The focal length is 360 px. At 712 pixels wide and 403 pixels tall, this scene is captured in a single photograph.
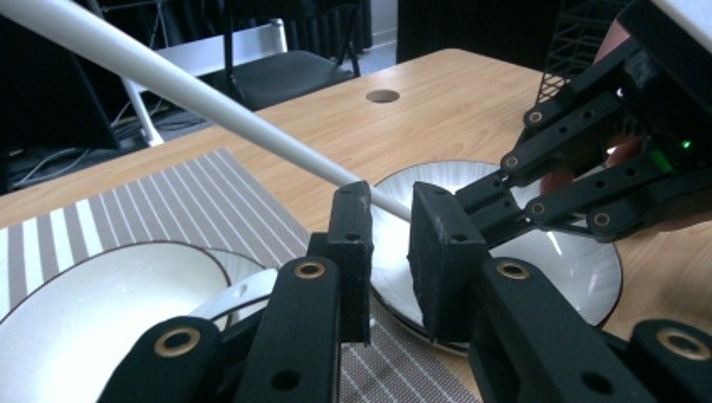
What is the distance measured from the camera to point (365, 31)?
8.090ft

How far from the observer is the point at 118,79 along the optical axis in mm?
1579

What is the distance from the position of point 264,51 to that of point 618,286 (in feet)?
6.390

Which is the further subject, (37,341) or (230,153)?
(230,153)

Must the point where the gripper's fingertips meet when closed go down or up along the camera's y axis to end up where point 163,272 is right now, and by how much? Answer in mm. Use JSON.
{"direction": "down", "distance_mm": 36}

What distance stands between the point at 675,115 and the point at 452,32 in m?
1.546

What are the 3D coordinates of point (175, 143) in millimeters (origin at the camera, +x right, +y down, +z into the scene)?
(-227, -74, 460)

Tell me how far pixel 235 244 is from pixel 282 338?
0.277 m

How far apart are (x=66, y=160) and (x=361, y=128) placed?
5.715 feet

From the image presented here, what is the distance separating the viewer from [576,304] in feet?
0.763

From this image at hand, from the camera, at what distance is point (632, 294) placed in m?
0.258

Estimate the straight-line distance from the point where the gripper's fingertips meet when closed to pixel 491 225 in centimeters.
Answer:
6.5

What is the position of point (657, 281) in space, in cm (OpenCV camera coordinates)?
(22.3, 5.9, 26.6)

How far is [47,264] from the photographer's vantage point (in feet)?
1.006

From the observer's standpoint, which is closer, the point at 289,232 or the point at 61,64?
the point at 289,232

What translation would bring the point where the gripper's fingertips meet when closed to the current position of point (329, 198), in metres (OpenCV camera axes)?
(-0.035, -0.009, 0.246)

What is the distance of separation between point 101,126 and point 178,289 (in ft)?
5.057

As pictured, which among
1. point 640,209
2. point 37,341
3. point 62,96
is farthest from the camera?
point 62,96

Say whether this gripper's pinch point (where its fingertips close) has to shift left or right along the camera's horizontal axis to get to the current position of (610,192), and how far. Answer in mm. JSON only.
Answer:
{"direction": "right", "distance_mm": 84}

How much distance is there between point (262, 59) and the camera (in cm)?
125.7

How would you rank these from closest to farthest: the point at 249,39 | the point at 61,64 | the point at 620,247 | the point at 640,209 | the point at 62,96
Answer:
the point at 640,209 < the point at 620,247 < the point at 61,64 < the point at 62,96 < the point at 249,39

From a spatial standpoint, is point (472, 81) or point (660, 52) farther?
point (472, 81)

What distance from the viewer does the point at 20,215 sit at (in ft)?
1.180

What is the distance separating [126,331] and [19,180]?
1818 millimetres

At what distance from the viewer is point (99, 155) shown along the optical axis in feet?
5.381

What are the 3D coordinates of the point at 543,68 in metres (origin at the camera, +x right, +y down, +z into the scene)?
(0.709, -0.503, 1.359)

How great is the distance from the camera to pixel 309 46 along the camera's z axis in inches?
88.15
